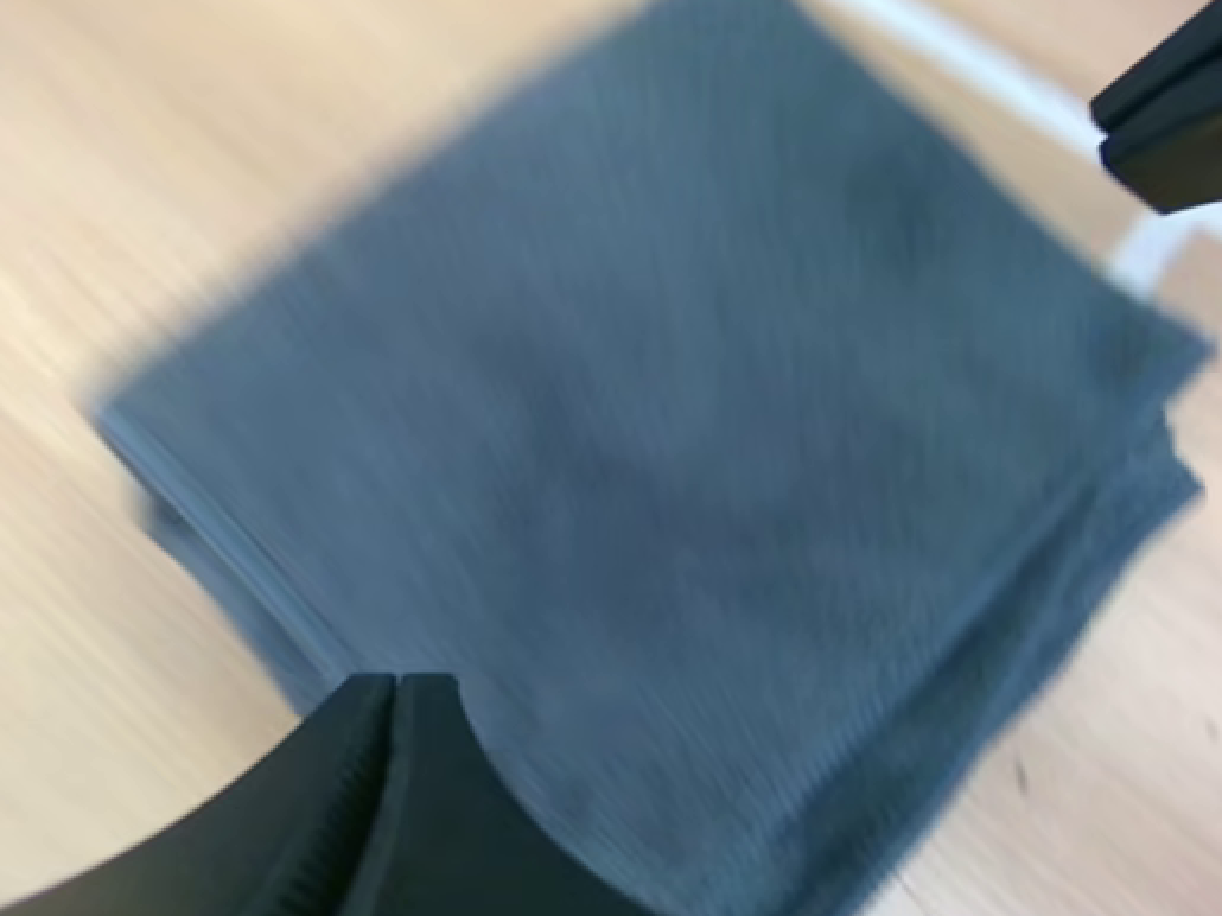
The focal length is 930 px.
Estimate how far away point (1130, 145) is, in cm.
14.1
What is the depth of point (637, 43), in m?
0.22
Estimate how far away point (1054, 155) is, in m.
0.25
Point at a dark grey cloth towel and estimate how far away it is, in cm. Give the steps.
Position in the image: (691, 421)
Edge pixels: (366, 204), (994, 728)
Size in pixels = √((994 − 366)² + (728 − 204)²) = 818 px
Actual size ≈ 17.1 cm
Distance from the camera = focal length × actual size ÷ size in pixels = 930 × 17.1 ÷ 818 = 19.4 cm
